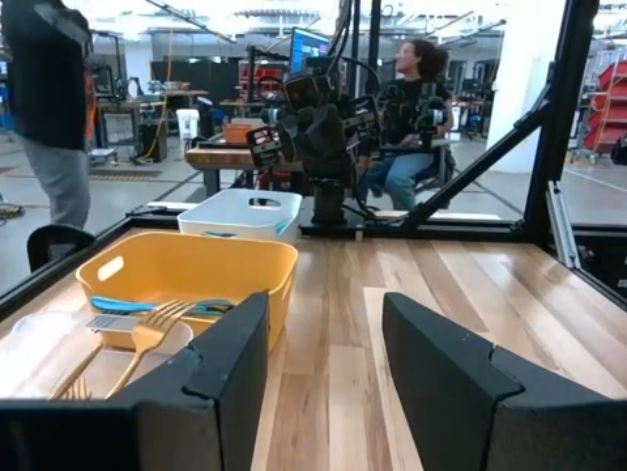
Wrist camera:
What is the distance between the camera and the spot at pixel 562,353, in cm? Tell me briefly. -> The distance between the lens and the spot at pixel 562,353 is 44.2 cm.
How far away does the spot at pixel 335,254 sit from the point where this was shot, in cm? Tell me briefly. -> The camera is separated from the spot at pixel 335,254 by 68.3 cm.
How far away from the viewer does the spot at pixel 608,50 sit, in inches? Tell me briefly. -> The estimated depth of the spot at pixel 608,50 from the camera is 189.2 in.
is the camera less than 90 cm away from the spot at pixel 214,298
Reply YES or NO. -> YES.
